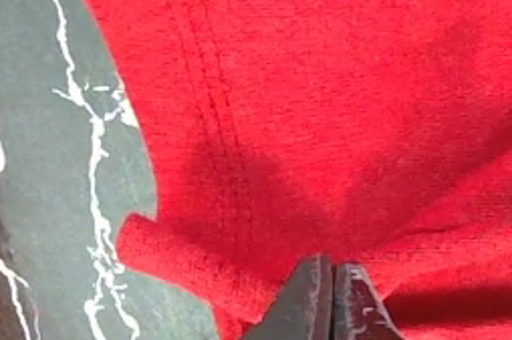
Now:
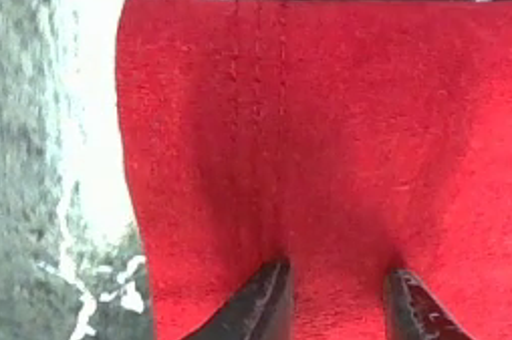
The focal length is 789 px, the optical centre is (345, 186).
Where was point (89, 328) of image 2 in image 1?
[103, 150]
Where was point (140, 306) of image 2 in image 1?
[135, 121]
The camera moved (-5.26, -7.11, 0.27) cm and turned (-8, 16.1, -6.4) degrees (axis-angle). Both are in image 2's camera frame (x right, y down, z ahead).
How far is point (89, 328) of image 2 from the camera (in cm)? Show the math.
Same point in image 1: (103, 150)
Lens distortion: small
Corrected for the turn = (103, 150) rotated by (8, -16.1, 6.4) degrees = (-165, -21)
Disparity in y = -21 − 328 = -349 px
Pixels from centre = -21 − 186 = -207 px
Depth = (focal length × move down − pixels from centre × move ahead) / disparity = (789 × (-7.11) − (-207) × 0.27) / (-349) = (-5609.79 − (-55.89)) / (-349) = -5553.9 / (-349) = 15.9 cm
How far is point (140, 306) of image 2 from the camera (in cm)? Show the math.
Same point in image 1: (135, 121)
Lens distortion: small
Corrected for the turn = (135, 121) rotated by (8, -16.1, 6.4) degrees = (-121, -49)
Disparity in y = -49 − 306 = -355 px
Pixels from centre = -49 − 186 = -235 px
Depth = (focal length × move down − pixels from centre × move ahead) / disparity = (789 × (-7.11) − (-235) × 0.27) / (-355) = (-5609.79 − (-63.45)) / (-355) = -5546.34 / (-355) = 15.6 cm
